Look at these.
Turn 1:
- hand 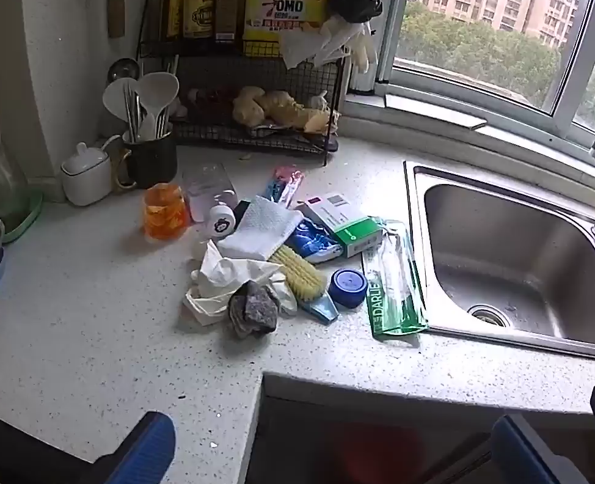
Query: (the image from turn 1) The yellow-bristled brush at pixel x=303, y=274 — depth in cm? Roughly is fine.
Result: 41
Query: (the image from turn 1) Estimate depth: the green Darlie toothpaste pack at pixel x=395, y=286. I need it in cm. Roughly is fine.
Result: 43
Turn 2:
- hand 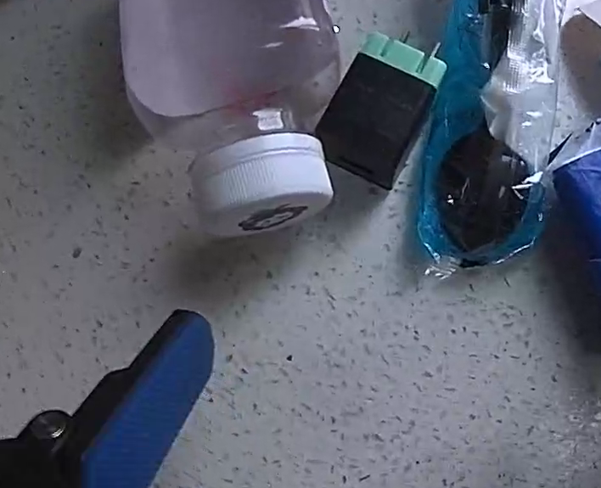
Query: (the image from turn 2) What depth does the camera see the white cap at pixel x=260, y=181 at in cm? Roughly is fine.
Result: 13
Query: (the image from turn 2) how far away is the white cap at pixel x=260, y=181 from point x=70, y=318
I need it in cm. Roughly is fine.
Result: 10
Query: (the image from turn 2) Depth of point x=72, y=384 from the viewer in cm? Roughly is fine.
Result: 17
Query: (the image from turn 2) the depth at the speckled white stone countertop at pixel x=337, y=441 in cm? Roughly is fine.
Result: 16
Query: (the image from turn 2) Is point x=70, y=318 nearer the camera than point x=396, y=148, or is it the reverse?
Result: point x=396, y=148
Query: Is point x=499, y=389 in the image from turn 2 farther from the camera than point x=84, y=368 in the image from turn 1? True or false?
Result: false
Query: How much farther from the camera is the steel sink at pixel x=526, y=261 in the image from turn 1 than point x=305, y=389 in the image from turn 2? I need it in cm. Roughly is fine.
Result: 56
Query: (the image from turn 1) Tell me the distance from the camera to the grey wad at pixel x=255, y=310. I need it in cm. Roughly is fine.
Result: 35
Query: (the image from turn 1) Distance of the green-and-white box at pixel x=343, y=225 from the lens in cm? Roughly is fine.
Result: 48
